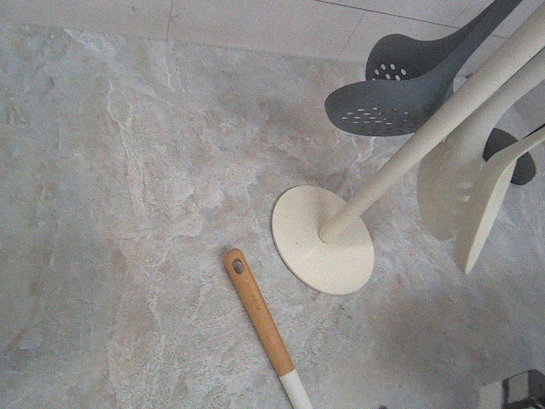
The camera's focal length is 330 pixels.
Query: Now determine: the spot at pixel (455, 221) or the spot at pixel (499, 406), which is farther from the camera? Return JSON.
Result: {"answer": "spot at pixel (455, 221)"}
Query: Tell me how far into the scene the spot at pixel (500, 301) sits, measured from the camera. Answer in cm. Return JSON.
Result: {"answer_cm": 50.2}
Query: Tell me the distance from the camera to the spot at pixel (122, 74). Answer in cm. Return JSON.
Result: {"answer_cm": 41.6}
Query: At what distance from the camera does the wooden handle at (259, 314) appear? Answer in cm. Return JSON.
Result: {"answer_cm": 31.4}
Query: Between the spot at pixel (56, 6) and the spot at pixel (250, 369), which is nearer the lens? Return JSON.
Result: {"answer": "spot at pixel (250, 369)"}
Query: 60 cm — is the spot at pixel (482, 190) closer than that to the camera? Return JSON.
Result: {"answer": true}
